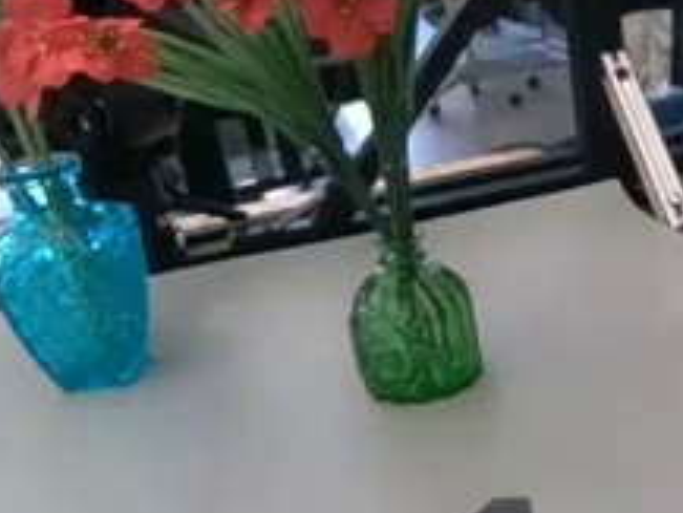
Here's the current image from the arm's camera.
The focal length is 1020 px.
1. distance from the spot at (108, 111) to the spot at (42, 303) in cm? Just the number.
17.6
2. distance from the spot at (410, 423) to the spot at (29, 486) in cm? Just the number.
18.7
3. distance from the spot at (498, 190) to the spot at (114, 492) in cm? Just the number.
41.5
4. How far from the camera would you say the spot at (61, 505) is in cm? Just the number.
50.1
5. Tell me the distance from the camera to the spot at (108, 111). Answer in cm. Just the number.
71.9
